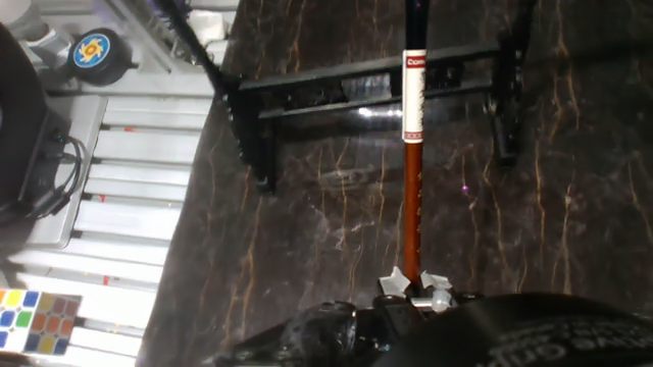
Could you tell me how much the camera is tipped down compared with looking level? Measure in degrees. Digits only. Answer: 64
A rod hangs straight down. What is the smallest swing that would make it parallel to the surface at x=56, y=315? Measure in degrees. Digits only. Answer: 1
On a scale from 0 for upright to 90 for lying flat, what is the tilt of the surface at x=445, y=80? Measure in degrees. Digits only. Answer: 3
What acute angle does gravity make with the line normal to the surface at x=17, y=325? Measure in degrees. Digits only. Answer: 5
